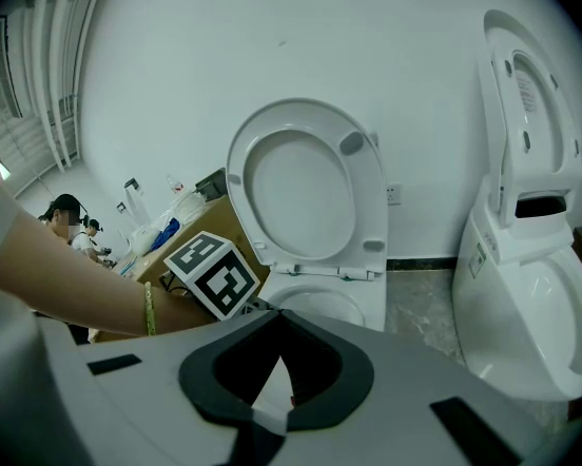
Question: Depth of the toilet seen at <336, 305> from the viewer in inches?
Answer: 17.7

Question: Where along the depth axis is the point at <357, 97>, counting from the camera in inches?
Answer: 14.6

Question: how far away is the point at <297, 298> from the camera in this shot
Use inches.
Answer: 19.6

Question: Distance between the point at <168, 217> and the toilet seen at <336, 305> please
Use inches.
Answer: 28.7

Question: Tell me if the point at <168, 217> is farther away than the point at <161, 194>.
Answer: No

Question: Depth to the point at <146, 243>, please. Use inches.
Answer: 18.9

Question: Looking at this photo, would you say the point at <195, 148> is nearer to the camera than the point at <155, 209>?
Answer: Yes

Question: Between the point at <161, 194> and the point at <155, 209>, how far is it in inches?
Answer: 13.5

